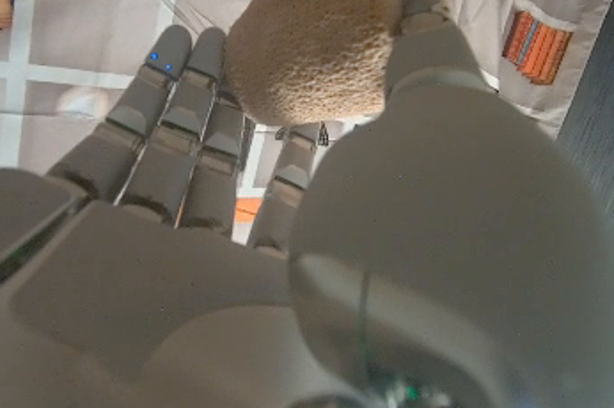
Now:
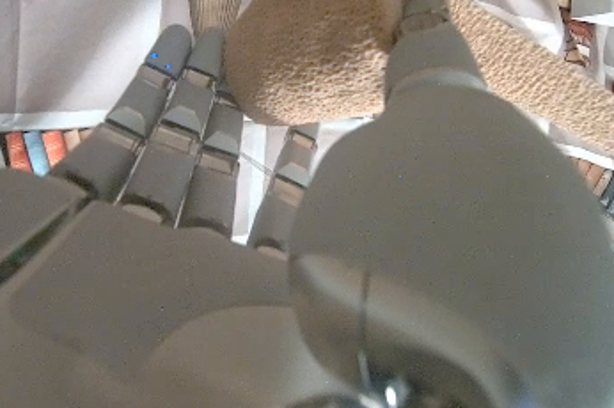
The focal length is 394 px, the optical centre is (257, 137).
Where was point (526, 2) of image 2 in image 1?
out of view
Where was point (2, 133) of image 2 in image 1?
out of view
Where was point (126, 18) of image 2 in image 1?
out of view
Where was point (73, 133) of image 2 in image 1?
out of view
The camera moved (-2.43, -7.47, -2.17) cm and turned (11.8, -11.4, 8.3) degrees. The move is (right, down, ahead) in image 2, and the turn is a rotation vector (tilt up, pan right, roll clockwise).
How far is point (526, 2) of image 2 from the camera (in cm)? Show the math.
Match in image 1: out of view, so can't triangulate
Depth ≈ 70.4 cm
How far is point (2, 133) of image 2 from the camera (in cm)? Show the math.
Match in image 1: out of view, so can't triangulate
Depth ≈ 42.6 cm
